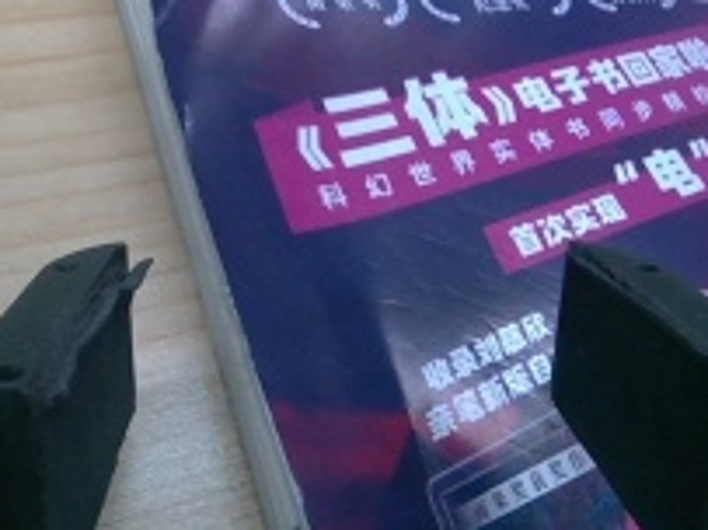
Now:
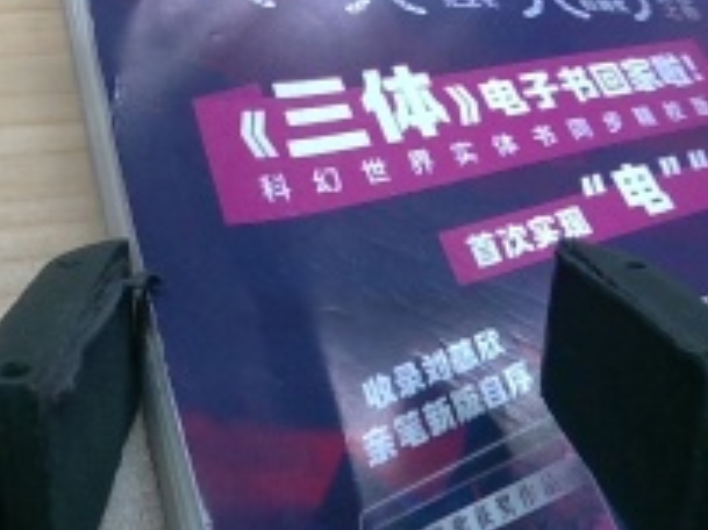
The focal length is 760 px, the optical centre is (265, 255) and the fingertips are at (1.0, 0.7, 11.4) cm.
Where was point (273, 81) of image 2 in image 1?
[323, 98]
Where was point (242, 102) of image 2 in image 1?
[297, 120]
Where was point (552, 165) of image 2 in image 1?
[587, 156]
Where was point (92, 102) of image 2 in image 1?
[164, 133]
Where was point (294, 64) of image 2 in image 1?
[342, 80]
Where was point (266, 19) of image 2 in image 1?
[313, 39]
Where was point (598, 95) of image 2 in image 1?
[627, 85]
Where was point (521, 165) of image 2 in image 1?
[557, 158]
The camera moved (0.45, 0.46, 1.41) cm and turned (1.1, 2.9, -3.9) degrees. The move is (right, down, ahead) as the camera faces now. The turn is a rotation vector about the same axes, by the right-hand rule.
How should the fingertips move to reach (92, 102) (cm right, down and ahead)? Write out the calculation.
Same point in image 1: (164, 133)
Lens distortion: small
Corrected for the turn = (164, 133) rotated by (-1.1, -2.9, 3.9) degrees = (133, 139)
Parallax in x = 133 - 92 = 41 px
Pixels from centre = 133 - 265 = -132 px
Depth = (focal length × move right - pixels from centre × move ahead) / parallax = (760 × 0.45 - (-132) × 1.41) / 41 = (342 - (-186.12)) / 41 = 528.12 / 41 = 12.9 cm
Right of the camera = (x - centre x) × depth / focal length = (92 - 265) × 12.9 / 760 = -2.9 cm
Down from the camera = (y - centre y) × depth / focal length = (102 - 255) × 12.9 / 760 = -2.6 cm
From the fingertips = (right, down, depth) - fingertips = (-2.9, -2.6, 12.9) - (1.0, 0.7, 11.4) = (-3.9, -3.3, 1.5) cm
If I closed now, would that point be between the fingertips? no
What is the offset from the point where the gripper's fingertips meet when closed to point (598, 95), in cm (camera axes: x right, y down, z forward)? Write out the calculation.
Same point in image 1: (627, 85)
Lens distortion: small
Corrected for the turn = (627, 85) rotated by (-1.1, -2.9, 3.9) degrees = (590, 127)
Parallax in y = 127 - 95 = 32 px
Pixels from centre = 127 - 255 = -128 px
Depth = (focal length × move down - pixels from centre × move ahead) / parallax = (760 × 0.46 - (-128) × 1.41) / 32 = (349.6 - (-180.48)) / 32 = 530.08 / 32 = 16.6 cm
Right of the camera = (x - centre x) × depth / focal length = (598 - 265) × 16.6 / 760 = 7.3 cm
Down from the camera = (y - centre y) × depth / focal length = (95 - 255) × 16.6 / 760 = -3.5 cm
From the fingertips = (right, down, depth) - fingertips = (7.3, -3.5, 16.6) - (1.0, 0.7, 11.4) = (6.3, -4.2, 5.2) cm
If I closed now, would that point be between the fingertips? no
